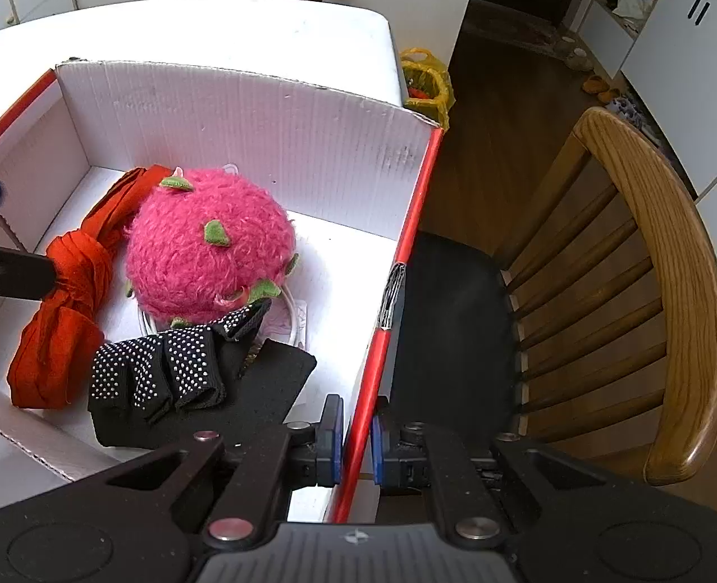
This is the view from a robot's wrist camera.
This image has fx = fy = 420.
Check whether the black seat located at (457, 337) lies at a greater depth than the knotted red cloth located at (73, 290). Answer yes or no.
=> Yes.
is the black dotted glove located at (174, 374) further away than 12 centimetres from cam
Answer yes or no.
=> Yes.
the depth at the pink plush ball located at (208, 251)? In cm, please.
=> The distance from the camera to the pink plush ball located at (208, 251) is 18.5 centimetres.
